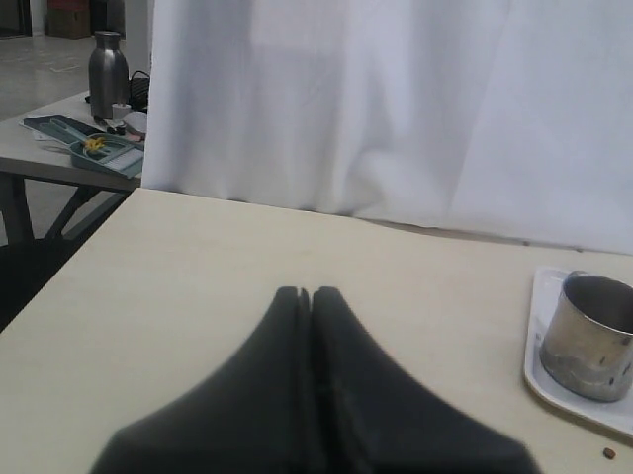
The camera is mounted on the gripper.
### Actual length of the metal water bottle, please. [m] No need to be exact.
0.17

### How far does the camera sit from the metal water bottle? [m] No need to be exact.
0.97

